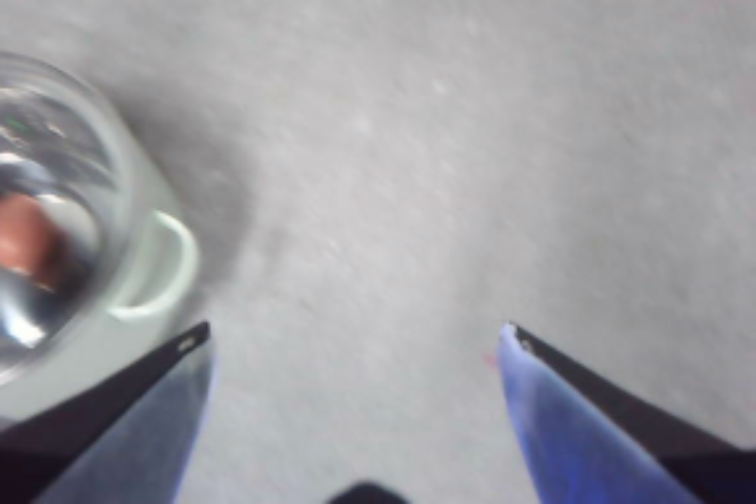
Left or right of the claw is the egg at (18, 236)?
left
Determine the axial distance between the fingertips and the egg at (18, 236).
about 25.6 centimeters
